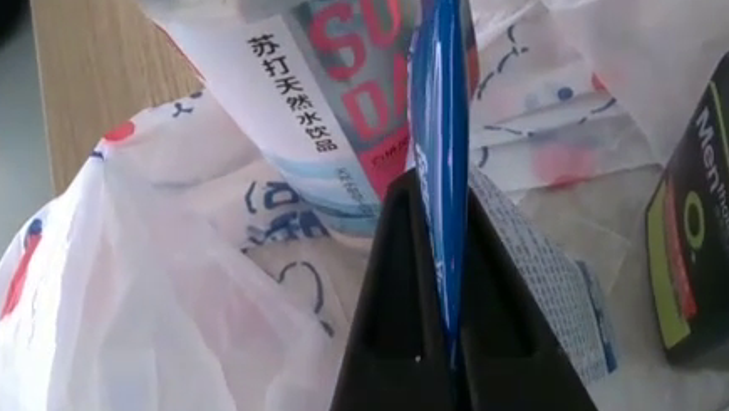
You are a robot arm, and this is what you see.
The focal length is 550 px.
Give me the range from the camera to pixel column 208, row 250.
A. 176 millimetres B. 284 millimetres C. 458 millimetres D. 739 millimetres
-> A. 176 millimetres
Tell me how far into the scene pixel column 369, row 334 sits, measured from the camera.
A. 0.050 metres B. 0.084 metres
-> B. 0.084 metres
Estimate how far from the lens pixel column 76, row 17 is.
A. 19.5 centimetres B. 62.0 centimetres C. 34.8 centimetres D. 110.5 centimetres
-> C. 34.8 centimetres
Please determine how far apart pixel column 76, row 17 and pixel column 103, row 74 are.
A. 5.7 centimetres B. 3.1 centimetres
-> A. 5.7 centimetres
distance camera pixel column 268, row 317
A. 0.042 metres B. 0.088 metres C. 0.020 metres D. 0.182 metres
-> D. 0.182 metres
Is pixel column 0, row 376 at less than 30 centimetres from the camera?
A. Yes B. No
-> A. Yes
